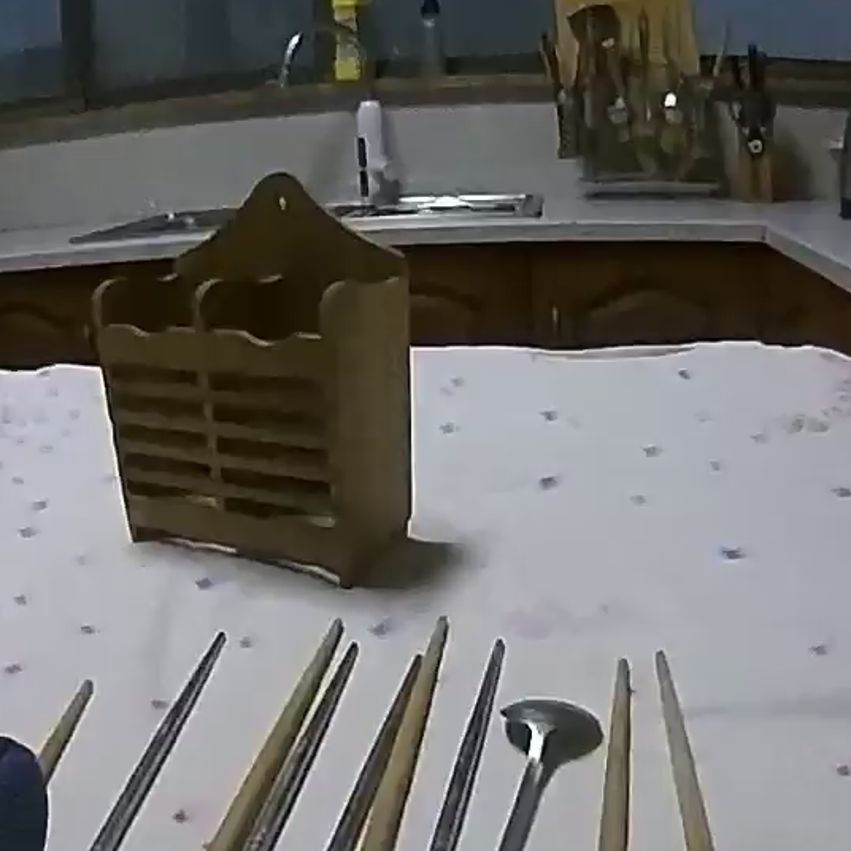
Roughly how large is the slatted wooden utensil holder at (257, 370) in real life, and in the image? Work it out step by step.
Real size ≈ 18.9 cm
Edge pixels: (249, 194), (255, 556)
Size in the image = sqrt((255 - 249)^2 + (556 - 194)^2) = 362 px
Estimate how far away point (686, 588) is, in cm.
43.1
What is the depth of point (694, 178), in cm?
181.1
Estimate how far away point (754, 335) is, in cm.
150.0
